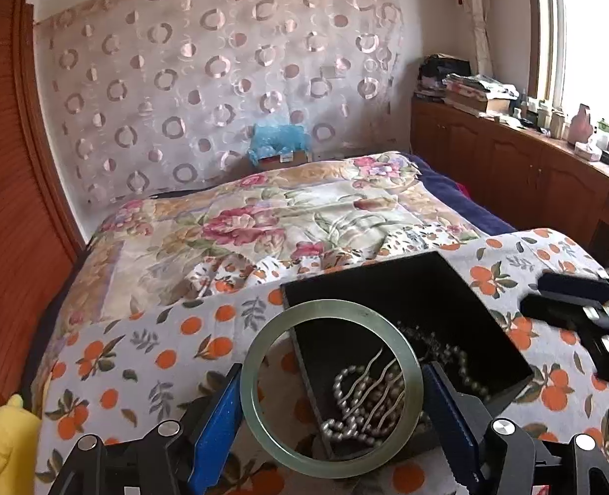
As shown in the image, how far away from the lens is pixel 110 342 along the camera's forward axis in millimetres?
252

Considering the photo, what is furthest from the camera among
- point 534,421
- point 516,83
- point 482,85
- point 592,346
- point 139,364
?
point 516,83

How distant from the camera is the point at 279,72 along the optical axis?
1.690 meters

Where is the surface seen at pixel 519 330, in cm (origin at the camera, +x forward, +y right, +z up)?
(21.4, 19.2, -6.9)

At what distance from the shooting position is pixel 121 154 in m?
1.644

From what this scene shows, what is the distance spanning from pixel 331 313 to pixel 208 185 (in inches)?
78.32

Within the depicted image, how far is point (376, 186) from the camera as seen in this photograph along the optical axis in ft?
3.835

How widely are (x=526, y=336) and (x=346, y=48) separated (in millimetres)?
1982

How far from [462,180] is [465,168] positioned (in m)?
0.081

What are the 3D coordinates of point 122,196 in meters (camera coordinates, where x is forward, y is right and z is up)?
(1.786, -1.235, 0.382)

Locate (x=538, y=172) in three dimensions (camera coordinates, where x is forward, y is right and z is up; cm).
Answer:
(108.2, 106.3, 39.9)

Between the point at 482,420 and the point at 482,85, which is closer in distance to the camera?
the point at 482,420

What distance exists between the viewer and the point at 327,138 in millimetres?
1964

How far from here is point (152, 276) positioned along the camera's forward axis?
0.813 m

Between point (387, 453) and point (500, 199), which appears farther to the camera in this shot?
point (500, 199)

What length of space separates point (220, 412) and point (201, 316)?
20.5 cm

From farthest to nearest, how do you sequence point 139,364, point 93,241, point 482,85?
point 482,85 → point 93,241 → point 139,364

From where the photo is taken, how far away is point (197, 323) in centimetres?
26.3

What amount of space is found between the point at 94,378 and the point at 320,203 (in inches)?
36.65

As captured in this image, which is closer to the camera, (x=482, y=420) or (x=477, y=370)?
(x=482, y=420)

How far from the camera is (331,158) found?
2.020 metres

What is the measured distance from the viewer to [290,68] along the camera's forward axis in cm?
168.8

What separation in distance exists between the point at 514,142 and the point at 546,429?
4.939ft
